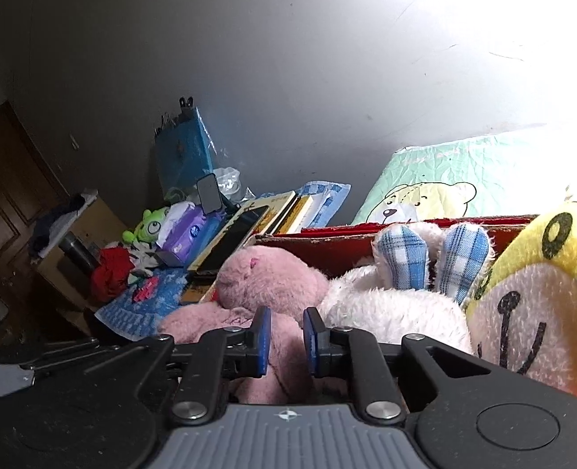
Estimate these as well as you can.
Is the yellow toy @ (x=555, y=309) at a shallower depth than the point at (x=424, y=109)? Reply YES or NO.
YES
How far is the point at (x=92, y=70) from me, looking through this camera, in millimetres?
897 mm
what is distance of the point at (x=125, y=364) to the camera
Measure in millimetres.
77 mm
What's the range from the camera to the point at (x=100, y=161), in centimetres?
131.6 cm
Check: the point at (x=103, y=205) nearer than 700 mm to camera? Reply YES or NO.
NO
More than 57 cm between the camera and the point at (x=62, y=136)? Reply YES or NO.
YES
